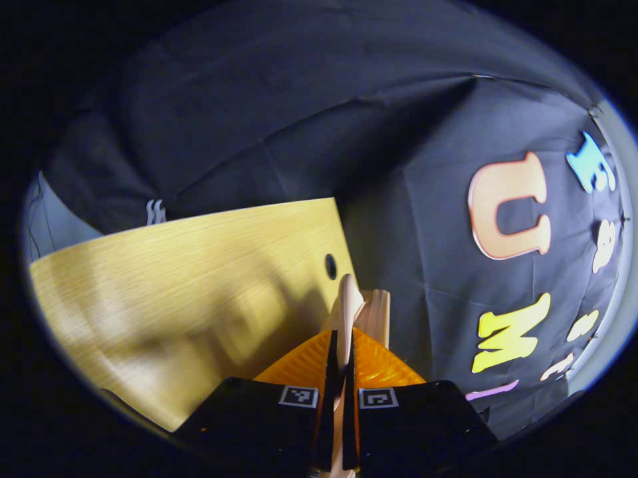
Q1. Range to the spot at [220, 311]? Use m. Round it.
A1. around 0.13 m

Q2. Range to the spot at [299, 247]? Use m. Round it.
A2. around 0.28 m

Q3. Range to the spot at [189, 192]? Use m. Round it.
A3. around 0.55 m

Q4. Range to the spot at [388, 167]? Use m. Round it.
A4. around 0.42 m

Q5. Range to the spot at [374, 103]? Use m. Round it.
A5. around 0.36 m

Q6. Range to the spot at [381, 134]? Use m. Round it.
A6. around 0.40 m

